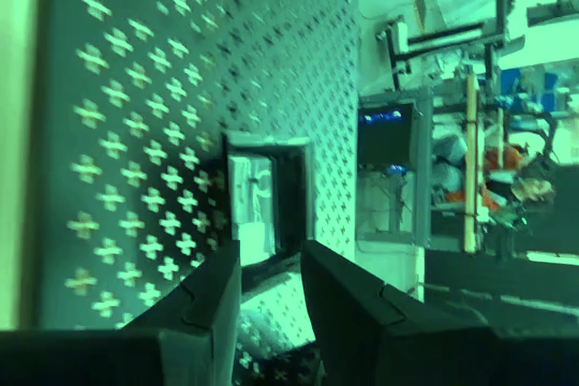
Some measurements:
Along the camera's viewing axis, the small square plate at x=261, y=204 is 155 millimeters out.
